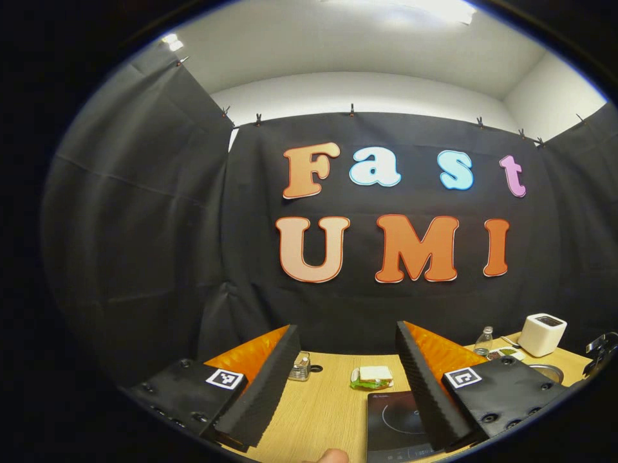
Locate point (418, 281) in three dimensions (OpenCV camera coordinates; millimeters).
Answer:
(443, 240, 738)

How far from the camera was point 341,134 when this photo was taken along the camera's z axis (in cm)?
93.8

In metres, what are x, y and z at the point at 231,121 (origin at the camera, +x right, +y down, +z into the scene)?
(-0.528, -0.784, 1.078)

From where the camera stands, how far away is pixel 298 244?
2.929ft

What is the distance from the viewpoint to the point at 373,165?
856mm

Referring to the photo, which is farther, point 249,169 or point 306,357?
point 249,169

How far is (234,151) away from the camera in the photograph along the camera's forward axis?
107.4 centimetres

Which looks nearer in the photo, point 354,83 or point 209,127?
point 209,127

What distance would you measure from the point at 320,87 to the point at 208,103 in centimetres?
127.3

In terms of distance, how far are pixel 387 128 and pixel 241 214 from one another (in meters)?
0.889

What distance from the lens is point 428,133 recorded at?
816 millimetres

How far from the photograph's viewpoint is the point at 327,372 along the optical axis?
1.891 ft

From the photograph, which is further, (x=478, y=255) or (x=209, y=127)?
(x=209, y=127)

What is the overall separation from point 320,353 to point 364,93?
7.105ft

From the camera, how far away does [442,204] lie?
74.5cm

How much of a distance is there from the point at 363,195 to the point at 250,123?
3.110ft

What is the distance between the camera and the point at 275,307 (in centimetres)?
88.9
